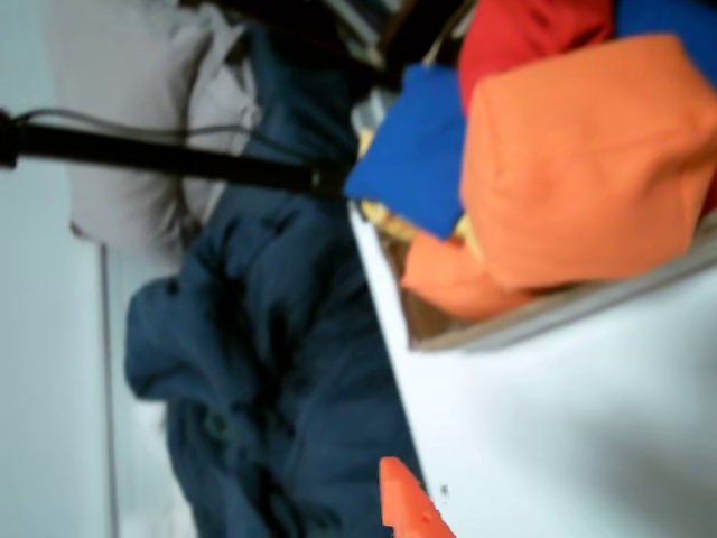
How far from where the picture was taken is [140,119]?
0.62 m

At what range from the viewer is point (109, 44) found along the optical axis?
1.974ft

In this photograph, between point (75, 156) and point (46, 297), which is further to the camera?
point (46, 297)

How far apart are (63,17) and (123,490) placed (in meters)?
0.85

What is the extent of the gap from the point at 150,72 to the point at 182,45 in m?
0.07

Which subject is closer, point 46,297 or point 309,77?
point 309,77

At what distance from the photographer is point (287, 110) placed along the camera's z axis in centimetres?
49.6

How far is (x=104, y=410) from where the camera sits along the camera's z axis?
2.591 ft

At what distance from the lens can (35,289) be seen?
770mm

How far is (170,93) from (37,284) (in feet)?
1.60

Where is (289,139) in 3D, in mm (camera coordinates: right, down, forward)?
(-83, -168, 486)

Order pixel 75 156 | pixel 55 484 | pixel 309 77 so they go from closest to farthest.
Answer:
pixel 75 156, pixel 309 77, pixel 55 484

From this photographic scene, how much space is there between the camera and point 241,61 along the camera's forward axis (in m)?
0.57

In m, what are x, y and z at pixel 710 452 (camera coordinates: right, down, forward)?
(0.149, 0.075, 0.159)

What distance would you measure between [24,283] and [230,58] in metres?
0.61

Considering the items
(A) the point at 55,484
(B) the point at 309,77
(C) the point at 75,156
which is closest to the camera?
(C) the point at 75,156

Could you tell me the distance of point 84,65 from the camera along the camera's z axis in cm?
61.4

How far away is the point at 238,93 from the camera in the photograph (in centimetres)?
56.3

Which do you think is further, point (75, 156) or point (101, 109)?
point (101, 109)

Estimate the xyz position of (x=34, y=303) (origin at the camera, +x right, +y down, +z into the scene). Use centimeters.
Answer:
(-63.7, 5.7, 76.7)

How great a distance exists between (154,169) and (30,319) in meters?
0.74

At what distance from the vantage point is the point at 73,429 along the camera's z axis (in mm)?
763

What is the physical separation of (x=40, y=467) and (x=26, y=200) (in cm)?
52.1
